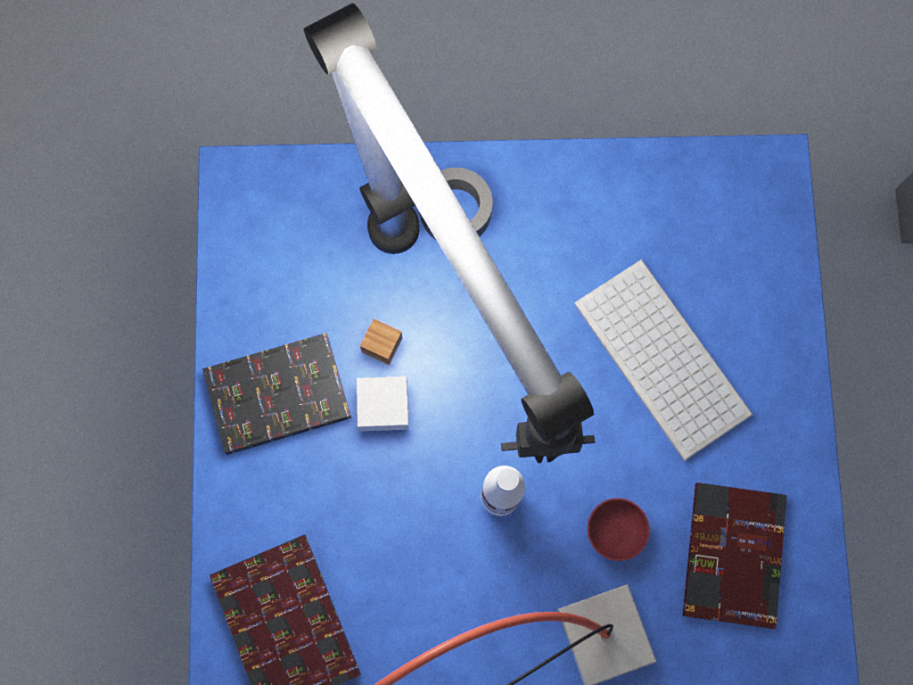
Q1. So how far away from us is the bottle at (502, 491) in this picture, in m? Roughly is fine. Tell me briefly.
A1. Around 1.7 m.

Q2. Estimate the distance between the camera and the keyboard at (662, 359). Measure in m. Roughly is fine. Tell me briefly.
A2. Roughly 2.0 m from the viewpoint.

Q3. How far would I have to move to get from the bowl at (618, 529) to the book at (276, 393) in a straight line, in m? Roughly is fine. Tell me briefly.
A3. About 0.6 m, straight-line.

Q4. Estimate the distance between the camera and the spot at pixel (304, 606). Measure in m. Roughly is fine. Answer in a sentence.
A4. Its depth is about 1.9 m.

